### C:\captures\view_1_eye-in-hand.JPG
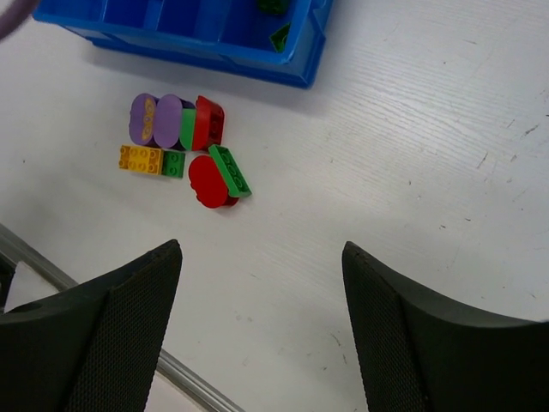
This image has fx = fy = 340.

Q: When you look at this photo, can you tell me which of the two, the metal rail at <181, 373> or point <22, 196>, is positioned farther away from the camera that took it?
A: point <22, 196>
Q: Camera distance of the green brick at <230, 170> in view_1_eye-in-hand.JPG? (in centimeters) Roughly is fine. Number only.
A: 38
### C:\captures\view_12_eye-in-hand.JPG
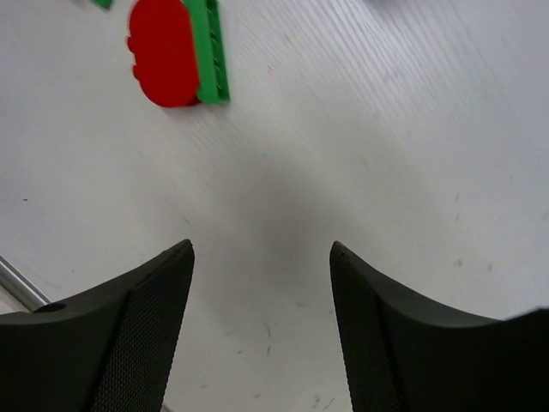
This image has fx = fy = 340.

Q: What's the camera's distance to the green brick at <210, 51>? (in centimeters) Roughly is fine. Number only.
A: 19
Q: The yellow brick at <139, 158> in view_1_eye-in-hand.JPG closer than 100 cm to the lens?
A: Yes
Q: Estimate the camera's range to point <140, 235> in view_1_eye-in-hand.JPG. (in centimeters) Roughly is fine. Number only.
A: 45
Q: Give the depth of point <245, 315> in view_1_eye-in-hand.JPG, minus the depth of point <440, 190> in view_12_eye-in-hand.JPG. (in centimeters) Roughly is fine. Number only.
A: 16
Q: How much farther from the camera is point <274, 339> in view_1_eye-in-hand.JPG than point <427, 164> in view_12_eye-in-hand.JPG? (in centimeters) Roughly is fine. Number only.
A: 16
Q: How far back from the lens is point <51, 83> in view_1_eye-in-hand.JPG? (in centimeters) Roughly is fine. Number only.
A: 51
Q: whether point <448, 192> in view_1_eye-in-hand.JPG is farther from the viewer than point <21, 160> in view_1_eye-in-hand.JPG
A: No
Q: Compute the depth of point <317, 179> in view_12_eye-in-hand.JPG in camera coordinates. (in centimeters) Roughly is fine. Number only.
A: 24
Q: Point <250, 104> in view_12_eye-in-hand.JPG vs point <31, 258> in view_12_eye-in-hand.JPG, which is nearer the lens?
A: point <250, 104> in view_12_eye-in-hand.JPG
